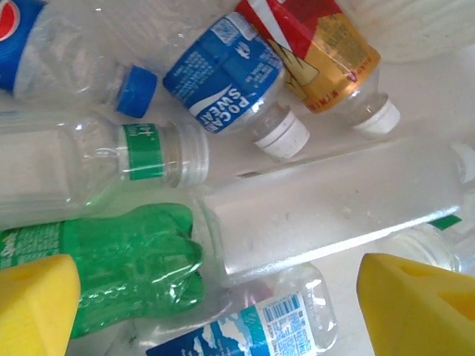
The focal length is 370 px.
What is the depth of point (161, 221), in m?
0.194
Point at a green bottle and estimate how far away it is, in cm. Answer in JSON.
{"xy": [138, 259], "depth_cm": 18.2}
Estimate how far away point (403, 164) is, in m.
0.227
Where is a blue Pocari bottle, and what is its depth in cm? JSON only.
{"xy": [214, 62], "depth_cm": 19.5}
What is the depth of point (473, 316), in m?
0.070
